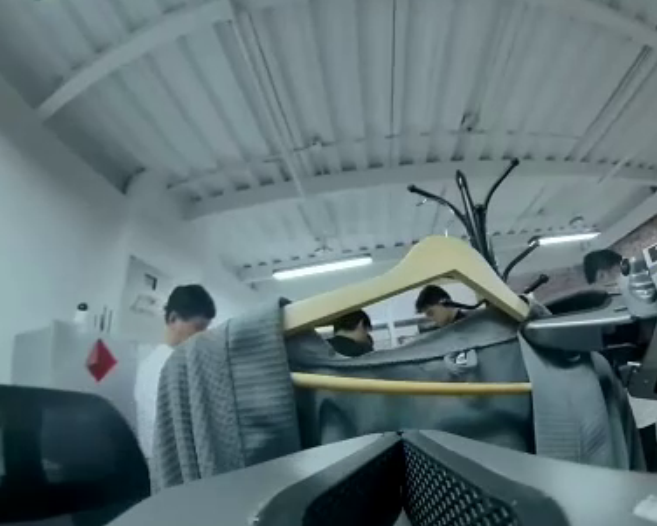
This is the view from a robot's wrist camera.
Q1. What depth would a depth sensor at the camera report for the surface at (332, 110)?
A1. 1.69 m

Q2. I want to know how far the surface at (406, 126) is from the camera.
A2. 1.77 m

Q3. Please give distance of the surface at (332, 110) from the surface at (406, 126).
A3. 0.54 m

